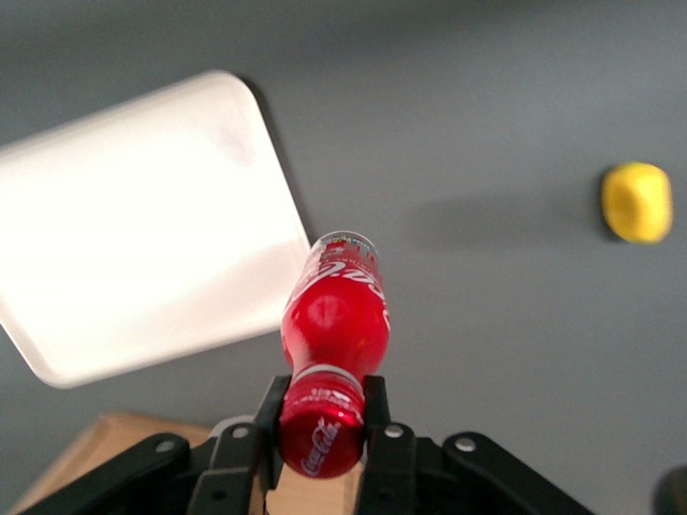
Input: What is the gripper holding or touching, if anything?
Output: The gripper is holding a red Coca-Cola bottle.
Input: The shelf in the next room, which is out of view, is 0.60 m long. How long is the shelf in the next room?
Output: The shelf in the next room is 0.60 m long.
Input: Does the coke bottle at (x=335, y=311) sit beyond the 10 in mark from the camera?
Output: No.
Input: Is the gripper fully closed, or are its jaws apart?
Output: Partly open, with its jaws apart
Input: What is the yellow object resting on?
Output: The yellow object is resting on a plain grey surface.
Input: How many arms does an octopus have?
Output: An octopus has eight arms.
